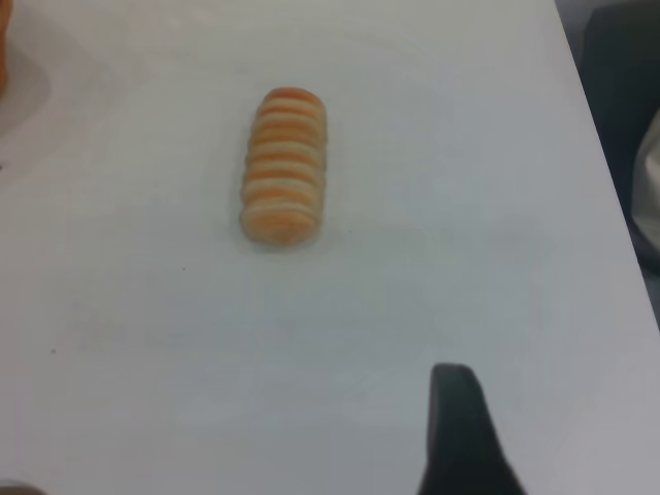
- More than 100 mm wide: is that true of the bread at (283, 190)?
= no
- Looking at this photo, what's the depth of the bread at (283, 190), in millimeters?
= 463
